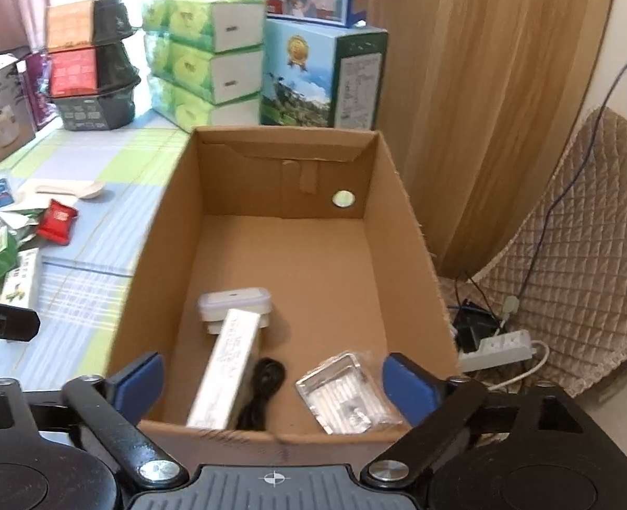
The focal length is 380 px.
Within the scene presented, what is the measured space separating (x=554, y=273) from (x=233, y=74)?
2.207 ft

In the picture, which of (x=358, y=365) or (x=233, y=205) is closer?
(x=358, y=365)

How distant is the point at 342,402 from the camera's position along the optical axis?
314mm

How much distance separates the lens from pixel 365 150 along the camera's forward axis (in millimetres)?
436

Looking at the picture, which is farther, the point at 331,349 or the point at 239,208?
the point at 239,208

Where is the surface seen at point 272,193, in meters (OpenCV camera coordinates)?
(-0.049, -0.075, 0.473)

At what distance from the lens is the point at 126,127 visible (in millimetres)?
658

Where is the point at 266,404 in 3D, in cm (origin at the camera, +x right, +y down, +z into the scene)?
(-4.0, 13.2, 32.7)

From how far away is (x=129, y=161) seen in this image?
0.58m

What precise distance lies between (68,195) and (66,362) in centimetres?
30.0

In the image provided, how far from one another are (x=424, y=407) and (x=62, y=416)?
9.2 cm

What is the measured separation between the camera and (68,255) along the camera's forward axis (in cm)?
42.6

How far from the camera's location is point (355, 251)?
47.1 cm

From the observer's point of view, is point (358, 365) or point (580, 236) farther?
point (580, 236)

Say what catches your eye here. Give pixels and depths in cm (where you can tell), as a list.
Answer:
- cardboard box (400, 236): 35.2 cm
- half-hidden black cable (262, 391)
- clear packet (345, 391)
- white carton (225, 368): 27.0 cm

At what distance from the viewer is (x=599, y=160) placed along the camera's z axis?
1.826 ft

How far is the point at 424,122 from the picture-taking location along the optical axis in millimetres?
737

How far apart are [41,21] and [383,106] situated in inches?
60.98
